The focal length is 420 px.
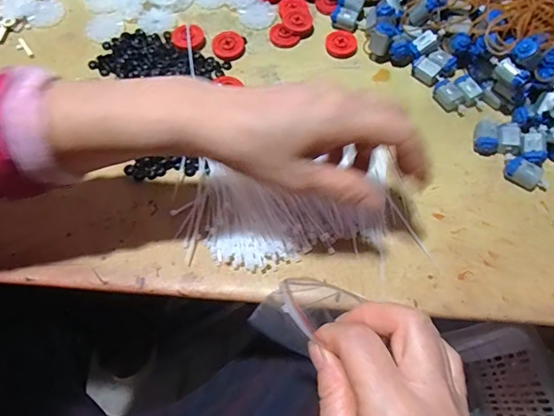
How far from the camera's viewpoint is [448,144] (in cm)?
37.9

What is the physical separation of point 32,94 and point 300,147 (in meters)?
0.151

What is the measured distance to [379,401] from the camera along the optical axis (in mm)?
188

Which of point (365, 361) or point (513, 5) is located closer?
point (365, 361)

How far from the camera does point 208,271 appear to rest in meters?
0.338

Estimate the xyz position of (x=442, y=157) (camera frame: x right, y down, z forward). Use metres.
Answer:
(0.149, -0.045, 0.373)

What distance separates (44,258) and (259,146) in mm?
223

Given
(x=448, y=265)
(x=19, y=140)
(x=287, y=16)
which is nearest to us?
(x=19, y=140)

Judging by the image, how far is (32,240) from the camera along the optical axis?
0.357 m

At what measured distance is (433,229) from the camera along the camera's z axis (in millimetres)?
347

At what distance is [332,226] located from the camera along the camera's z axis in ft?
1.139

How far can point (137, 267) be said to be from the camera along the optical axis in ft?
1.113

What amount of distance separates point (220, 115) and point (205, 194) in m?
0.136

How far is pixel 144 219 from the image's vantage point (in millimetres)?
362

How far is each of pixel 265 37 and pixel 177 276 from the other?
0.885ft

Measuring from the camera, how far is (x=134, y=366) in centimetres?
76.5

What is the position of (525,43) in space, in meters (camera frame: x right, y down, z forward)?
(0.207, -0.137, 0.342)

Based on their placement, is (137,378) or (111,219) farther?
(137,378)

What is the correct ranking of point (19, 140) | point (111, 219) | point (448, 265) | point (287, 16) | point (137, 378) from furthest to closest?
point (137, 378) > point (287, 16) > point (111, 219) > point (448, 265) > point (19, 140)

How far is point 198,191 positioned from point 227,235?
5.3 centimetres

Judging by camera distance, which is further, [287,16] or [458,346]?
[458,346]

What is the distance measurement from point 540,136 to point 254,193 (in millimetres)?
252

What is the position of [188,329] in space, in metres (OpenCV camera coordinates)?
(-0.177, 0.245, 0.861)
